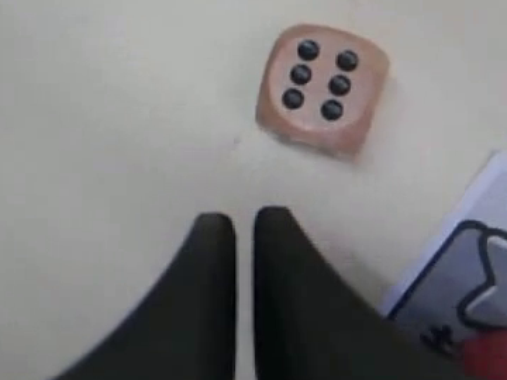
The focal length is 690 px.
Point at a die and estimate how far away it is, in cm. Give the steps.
Position in the image: (324, 75)
Edges: (302, 143), (340, 29)
Apparent span = √((340 − 302)² + (143 − 29)²) = 120 px
Physical span ≈ 3.0 cm
Distance = focal length × physical span ÷ apparent span = 690 × 3.0 ÷ 120 = 17.2 cm
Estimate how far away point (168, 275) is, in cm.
9.2
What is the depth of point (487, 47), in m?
0.195
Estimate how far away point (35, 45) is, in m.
0.217
